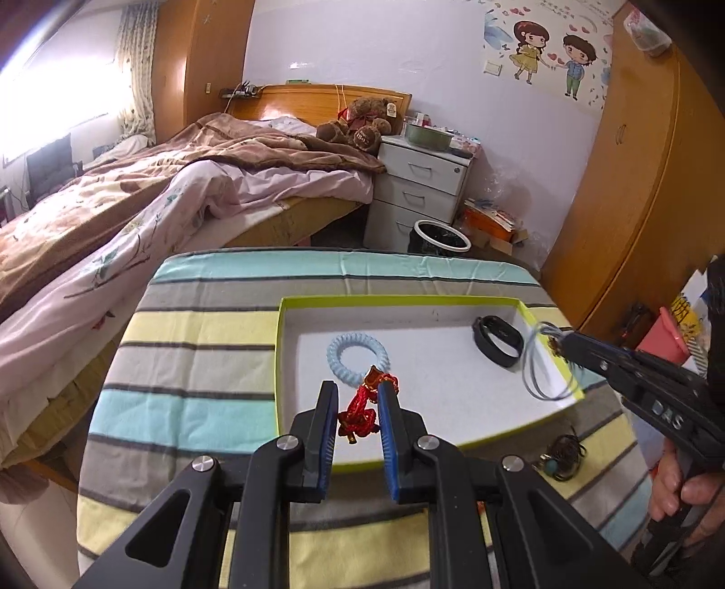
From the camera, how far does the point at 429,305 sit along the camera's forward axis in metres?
0.286

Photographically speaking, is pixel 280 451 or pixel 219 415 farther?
pixel 219 415

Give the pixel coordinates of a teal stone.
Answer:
(550, 467)

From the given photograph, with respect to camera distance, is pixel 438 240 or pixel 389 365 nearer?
pixel 389 365

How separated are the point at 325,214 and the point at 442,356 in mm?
885

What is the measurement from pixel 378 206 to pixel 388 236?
0.159m

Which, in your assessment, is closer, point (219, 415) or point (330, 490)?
point (330, 490)

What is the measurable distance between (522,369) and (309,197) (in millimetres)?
839

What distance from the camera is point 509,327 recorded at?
11.29 inches

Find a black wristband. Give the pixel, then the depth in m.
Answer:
(496, 340), 0.293 m

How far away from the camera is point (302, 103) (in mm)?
1424

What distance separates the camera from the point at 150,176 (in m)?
0.804

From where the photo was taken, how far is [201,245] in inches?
22.58

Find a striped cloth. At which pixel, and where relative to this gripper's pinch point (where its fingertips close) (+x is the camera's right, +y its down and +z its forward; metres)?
[195, 407], offset (-0.129, 0.037, 0.053)

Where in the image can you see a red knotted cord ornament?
(360,415)

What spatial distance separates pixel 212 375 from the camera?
0.210 m

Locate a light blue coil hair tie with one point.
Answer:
(357,356)

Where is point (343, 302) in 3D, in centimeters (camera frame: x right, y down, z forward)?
(-1.6, -1.4, 26.4)

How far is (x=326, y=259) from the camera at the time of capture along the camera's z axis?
0.350 metres

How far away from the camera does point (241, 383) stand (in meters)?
0.210

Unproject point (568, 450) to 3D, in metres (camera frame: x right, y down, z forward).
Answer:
(0.193, 0.123, 0.181)

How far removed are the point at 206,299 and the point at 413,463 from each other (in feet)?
0.918
